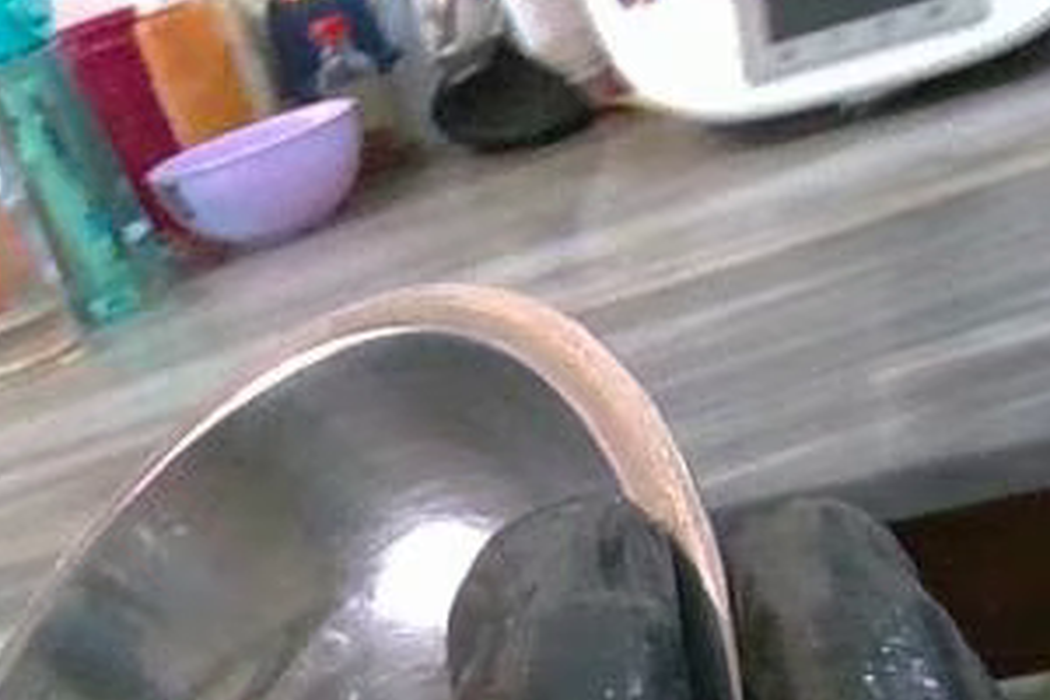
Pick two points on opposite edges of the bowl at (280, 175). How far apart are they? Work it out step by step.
Actual span ~ 11.8 cm
Opposite edges: (171, 212), (357, 150)
Apparent span = sqrt((357 - 171)**2 + (212 - 150)**2) = 196 px
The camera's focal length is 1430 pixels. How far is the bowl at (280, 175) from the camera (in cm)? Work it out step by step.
Depth = focal length * actual span / apparent span = 1430 * 11.8 / 196 = 86.1 cm
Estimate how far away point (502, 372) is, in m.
0.138
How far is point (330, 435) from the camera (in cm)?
16.8
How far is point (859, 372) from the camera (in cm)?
41.4
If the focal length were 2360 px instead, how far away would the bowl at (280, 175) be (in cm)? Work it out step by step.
Depth = focal length * actual span / apparent span = 2360 * 11.8 / 196 = 142.1 cm
